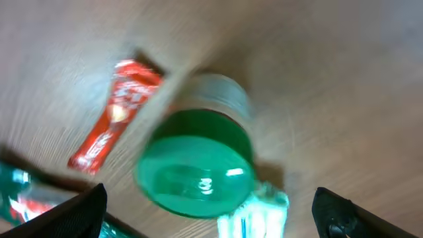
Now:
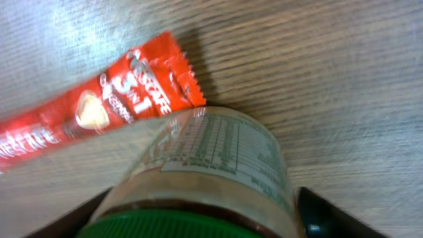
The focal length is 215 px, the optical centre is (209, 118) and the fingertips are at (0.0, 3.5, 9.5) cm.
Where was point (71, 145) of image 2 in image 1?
[119, 134]
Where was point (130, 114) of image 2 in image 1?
[135, 103]
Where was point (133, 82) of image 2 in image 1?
[125, 88]
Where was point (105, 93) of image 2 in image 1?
[118, 101]
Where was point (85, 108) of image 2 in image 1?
[114, 113]
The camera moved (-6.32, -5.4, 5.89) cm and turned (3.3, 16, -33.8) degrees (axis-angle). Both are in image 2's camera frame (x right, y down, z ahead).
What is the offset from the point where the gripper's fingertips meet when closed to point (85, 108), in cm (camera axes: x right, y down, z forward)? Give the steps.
Match in image 1: (114, 113)
Lens distortion: small
Without the rotation = (114, 113) rotated by (-3.3, -16, 33.8) degrees = (55, 45)
Parallax in y = 45 − 108 = -63 px
Pixels from centre = 45 − 118 = -73 px
Depth = (focal length × move down − pixels from centre × move ahead) ÷ parallax = (215 × (-5.4) − (-73) × 5.89) ÷ (-63) = (-1161 − (-429.97)) ÷ (-63) = -731.03 ÷ (-63) = 11.6 cm
Right of the camera = (x − centre x) × depth ÷ focal length = (85 − 209) × 11.6 ÷ 215 = -6.7 cm
Down from the camera = (y − centre y) × depth ÷ focal length = (108 − 118) × 11.6 ÷ 215 = -0.5 cm
Offset = (right, down, depth) − fingertips = (-6.7, -0.5, 11.6) − (0.0, 3.5, 9.5) = (-6.7, -4.0, 2.1) cm
Between the fingers? no
